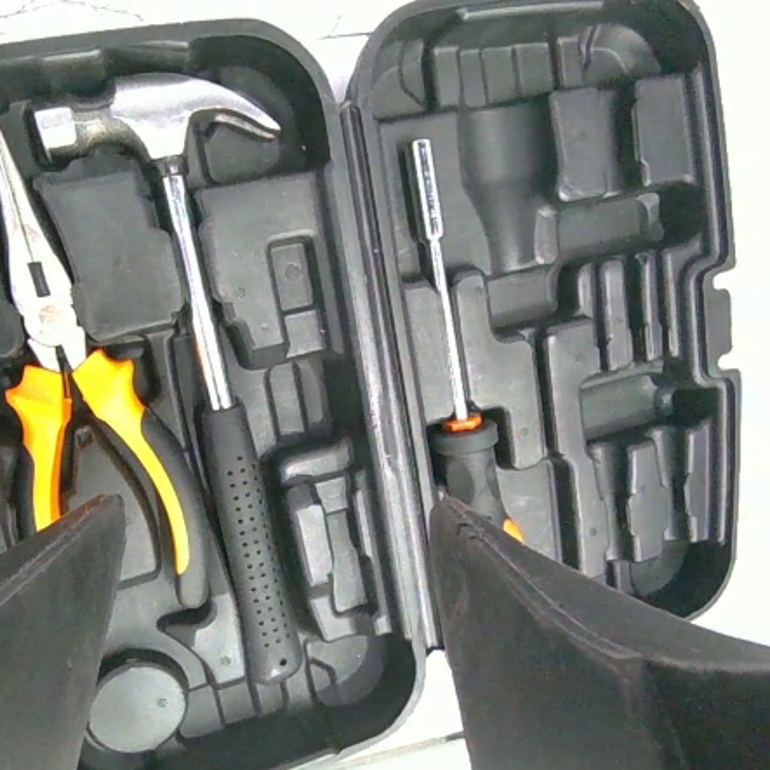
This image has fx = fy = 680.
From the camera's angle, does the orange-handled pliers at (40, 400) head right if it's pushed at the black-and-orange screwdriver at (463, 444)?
yes
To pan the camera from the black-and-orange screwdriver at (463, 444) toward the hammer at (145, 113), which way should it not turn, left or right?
right
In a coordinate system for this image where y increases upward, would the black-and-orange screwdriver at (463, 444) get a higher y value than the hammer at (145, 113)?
no
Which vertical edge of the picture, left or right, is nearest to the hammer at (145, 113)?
left
